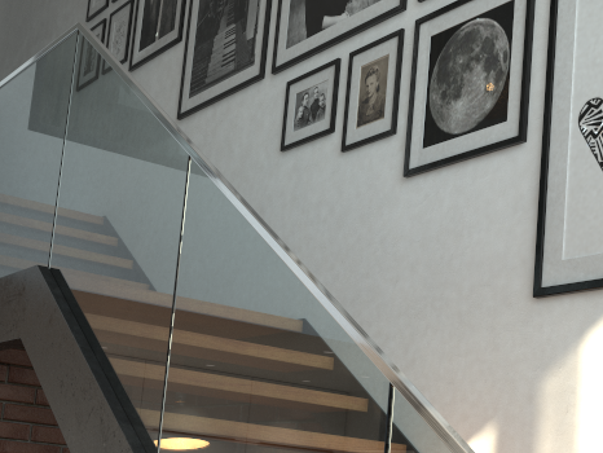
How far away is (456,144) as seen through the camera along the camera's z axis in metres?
4.23

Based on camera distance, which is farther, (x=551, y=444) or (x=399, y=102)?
(x=399, y=102)

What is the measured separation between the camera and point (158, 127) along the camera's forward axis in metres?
3.65

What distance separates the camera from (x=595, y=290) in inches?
139

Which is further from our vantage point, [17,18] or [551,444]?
[17,18]

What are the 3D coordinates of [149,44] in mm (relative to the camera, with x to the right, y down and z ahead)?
(-888, -1054, 6819)

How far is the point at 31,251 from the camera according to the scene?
4.41 m

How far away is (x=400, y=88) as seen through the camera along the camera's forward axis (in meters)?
4.62

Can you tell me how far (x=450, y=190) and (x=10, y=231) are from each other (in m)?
1.79

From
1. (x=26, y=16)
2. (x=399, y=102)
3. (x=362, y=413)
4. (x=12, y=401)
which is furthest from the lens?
(x=26, y=16)

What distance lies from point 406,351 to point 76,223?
1.28m

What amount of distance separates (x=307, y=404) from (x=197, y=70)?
3.82 meters

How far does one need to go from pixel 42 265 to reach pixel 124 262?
679mm

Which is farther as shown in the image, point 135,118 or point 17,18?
point 17,18

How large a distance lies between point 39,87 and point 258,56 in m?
1.29

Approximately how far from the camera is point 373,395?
95.7 inches

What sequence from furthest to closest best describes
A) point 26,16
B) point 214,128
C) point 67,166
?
point 26,16 → point 214,128 → point 67,166

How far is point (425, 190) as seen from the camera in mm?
4344

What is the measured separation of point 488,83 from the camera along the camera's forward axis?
415cm

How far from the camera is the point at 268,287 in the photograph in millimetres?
2886

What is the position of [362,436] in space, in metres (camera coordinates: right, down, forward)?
(0.13, 0.45, 2.43)

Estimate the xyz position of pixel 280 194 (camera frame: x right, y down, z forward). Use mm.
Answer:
(-97, -141, 5235)

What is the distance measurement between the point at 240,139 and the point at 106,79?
1.61 meters
